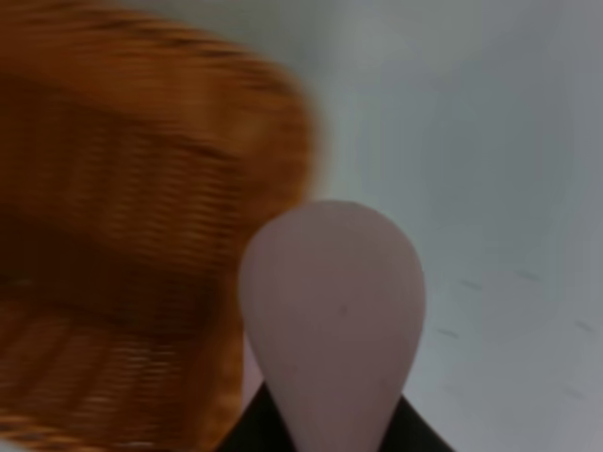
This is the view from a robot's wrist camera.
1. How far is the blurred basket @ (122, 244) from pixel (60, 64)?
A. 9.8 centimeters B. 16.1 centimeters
A
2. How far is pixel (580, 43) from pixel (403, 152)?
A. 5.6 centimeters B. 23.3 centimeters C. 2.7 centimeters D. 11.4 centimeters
D
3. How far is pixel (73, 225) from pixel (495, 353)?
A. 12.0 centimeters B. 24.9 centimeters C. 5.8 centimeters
B
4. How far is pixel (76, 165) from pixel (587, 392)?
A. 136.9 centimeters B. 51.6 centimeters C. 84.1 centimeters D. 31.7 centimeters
D
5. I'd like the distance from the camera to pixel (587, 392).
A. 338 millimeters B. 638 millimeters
A
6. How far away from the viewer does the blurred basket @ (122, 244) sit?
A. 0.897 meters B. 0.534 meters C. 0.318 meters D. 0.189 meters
C
